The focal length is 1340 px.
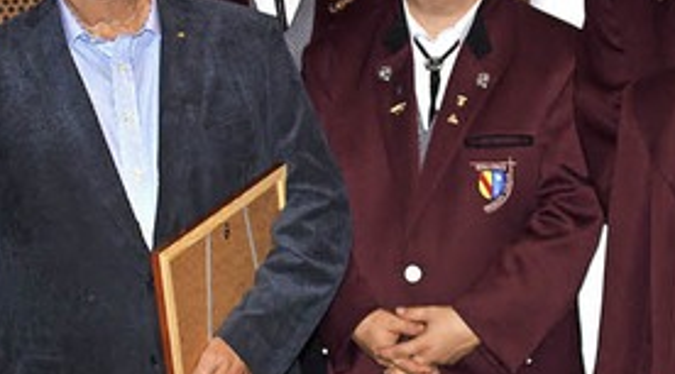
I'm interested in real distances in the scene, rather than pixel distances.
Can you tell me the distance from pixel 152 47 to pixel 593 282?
150 centimetres

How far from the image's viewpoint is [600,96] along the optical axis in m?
2.76

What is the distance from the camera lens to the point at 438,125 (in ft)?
8.73

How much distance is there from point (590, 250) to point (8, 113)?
116 cm

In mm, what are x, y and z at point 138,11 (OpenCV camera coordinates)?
(-362, -320, 2441)

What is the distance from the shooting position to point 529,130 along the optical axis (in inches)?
105

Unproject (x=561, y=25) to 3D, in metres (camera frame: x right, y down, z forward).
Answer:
(0.47, -0.34, 2.80)

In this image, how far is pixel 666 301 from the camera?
2.27 metres

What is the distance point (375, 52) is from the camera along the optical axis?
2.77 m

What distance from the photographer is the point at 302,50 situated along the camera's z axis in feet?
10.4

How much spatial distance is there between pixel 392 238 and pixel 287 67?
16.5 inches

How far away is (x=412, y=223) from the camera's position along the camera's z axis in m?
2.66

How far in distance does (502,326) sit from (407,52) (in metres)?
0.59

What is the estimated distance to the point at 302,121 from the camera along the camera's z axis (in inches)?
99.7

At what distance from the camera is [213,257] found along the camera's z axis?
2.30 meters

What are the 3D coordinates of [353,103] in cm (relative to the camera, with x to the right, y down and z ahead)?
(3, -17, 275)

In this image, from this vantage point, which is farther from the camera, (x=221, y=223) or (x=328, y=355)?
(x=328, y=355)

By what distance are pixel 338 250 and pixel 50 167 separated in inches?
22.3

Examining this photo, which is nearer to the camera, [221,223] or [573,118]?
[221,223]

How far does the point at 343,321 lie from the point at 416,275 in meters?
0.18
